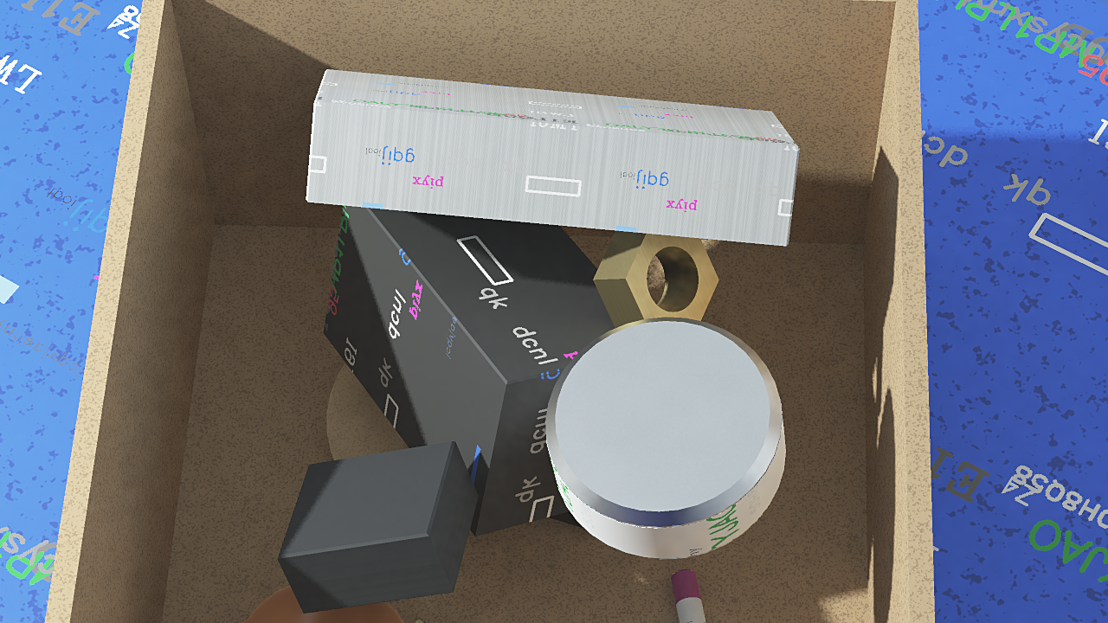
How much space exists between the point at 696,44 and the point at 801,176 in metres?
0.10

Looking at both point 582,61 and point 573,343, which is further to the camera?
point 582,61

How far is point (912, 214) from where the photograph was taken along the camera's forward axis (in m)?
1.07

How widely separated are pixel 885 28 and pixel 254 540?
0.33 m

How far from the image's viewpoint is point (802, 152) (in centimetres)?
121.0

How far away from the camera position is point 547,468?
43.40 inches

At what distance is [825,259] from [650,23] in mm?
168

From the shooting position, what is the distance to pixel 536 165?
3.475 feet

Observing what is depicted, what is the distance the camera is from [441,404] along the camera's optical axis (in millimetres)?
1108

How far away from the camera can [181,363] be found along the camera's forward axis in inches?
47.11

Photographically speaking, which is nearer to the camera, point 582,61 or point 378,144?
point 378,144

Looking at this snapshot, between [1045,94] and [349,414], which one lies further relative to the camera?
[1045,94]

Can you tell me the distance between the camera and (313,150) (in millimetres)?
1056

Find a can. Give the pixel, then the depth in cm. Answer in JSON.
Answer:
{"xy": [666, 438], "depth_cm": 103.3}

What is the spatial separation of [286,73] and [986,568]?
1.142 feet

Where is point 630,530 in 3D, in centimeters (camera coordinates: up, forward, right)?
(-7.8, 102.8, 2.7)

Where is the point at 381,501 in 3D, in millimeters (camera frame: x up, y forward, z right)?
(-69, 1064, -63)

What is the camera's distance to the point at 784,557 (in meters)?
1.18

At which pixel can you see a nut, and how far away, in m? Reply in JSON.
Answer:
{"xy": [630, 272], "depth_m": 1.074}
